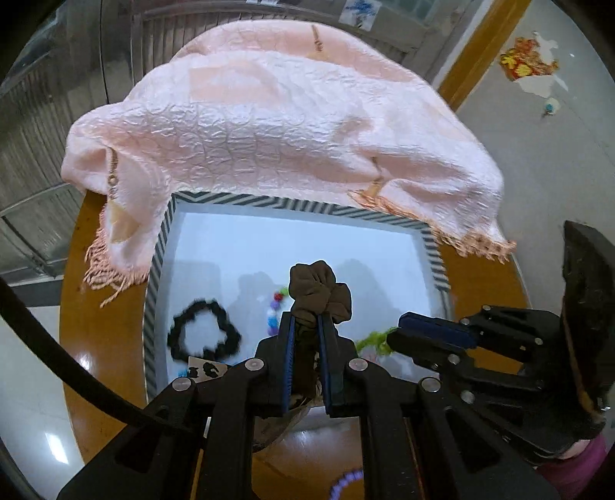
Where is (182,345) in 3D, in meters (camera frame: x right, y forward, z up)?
(-0.114, 0.182, -0.080)

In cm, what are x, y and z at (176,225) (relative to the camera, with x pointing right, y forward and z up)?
(-14.2, 22.3, 3.5)

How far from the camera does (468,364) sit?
0.334 ft

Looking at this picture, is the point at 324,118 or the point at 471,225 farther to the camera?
the point at 471,225

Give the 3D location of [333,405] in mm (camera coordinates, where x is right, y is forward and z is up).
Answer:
(8, 65, -47)

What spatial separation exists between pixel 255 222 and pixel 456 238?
13.66 inches

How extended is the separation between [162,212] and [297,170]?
171 mm

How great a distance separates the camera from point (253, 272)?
23.8cm

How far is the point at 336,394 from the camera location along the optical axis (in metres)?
0.068

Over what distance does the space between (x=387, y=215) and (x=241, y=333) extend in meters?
0.219

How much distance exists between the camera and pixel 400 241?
0.318 m

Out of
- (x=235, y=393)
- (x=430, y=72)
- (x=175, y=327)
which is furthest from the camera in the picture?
(x=430, y=72)

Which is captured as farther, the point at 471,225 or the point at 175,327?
the point at 471,225

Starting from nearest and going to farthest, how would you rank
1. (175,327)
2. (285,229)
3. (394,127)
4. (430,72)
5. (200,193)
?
(175,327)
(200,193)
(285,229)
(394,127)
(430,72)

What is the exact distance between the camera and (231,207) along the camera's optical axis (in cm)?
24.4

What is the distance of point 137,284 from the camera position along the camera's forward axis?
0.653 feet

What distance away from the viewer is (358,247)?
290 millimetres

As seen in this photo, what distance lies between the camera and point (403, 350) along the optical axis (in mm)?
135

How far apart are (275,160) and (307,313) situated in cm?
19.9

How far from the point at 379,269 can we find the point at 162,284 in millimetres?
247

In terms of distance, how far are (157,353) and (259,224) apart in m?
0.174

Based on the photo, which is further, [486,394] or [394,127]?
[394,127]

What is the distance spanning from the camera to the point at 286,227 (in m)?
0.271
